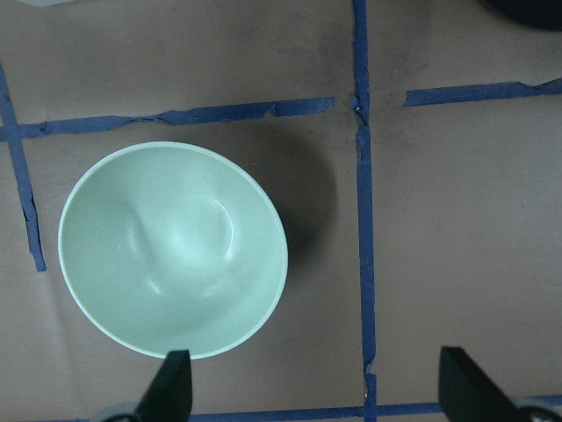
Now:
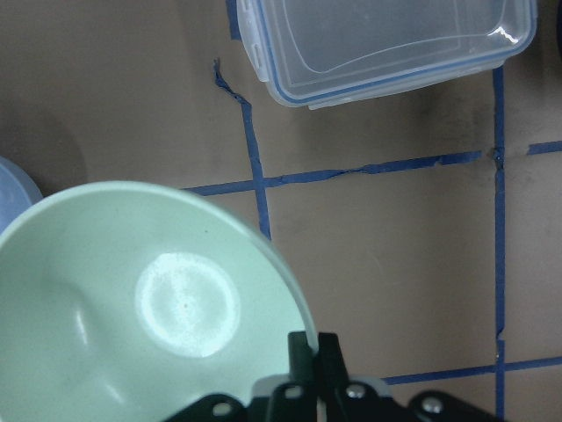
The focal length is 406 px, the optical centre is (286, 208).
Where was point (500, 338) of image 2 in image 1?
[369, 370]
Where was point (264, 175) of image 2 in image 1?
[19, 120]
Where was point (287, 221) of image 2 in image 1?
[57, 190]
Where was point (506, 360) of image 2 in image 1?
[378, 402]
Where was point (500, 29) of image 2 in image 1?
out of view
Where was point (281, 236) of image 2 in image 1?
[50, 210]
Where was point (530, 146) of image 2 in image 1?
[409, 93]
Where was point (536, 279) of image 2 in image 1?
[421, 291]
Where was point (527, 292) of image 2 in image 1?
[407, 309]
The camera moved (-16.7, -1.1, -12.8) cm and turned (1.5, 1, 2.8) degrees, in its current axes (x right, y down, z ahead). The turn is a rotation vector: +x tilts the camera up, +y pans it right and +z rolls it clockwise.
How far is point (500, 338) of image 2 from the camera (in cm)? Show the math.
Match in image 1: (369, 370)
Lens distortion: small
With the camera's turn undone = (369, 370) rotated by (-1.5, -1, -2.8) degrees = (371, 378)
Parallax in x = 371 - 500 = -129 px
Pixels from centre = 371 - 286 = 85 px
Depth = (focal length × move right - pixels from centre × move ahead) / parallax = (406 × (-16.7) - 85 × (-12.8)) / (-129) = (-6780.2 - (-1088)) / (-129) = -5692.2 / (-129) = 44.1 cm
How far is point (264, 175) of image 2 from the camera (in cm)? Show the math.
Match in image 1: (19, 120)
Lens distortion: small
With the camera's turn undone = (19, 120) rotated by (-1.5, -1, -2.8) degrees = (6, 143)
Parallax in x = 6 - 264 = -258 px
Pixels from centre = 6 - 286 = -280 px
Depth = (focal length × move right - pixels from centre × move ahead) / parallax = (406 × (-16.7) - (-280) × (-12.8)) / (-258) = (-6780.2 - 3584) / (-258) = -10364.2 / (-258) = 40.2 cm
